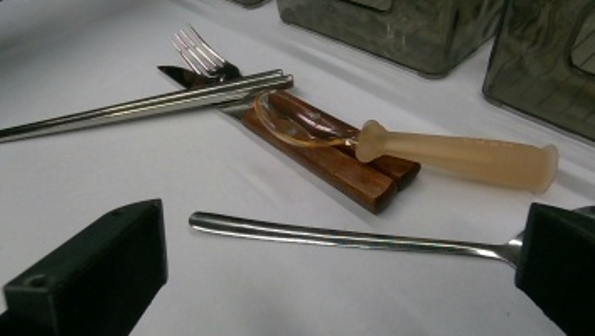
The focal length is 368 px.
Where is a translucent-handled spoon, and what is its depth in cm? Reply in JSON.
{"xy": [460, 153], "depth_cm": 15.1}
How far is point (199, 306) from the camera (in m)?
0.143
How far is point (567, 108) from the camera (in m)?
0.166
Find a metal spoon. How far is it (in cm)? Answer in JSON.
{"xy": [342, 237], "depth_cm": 15.3}
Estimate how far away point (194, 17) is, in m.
0.321
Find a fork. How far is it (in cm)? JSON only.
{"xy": [199, 56], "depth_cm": 27.1}
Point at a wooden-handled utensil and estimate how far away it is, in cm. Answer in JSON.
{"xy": [334, 153], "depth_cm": 17.2}
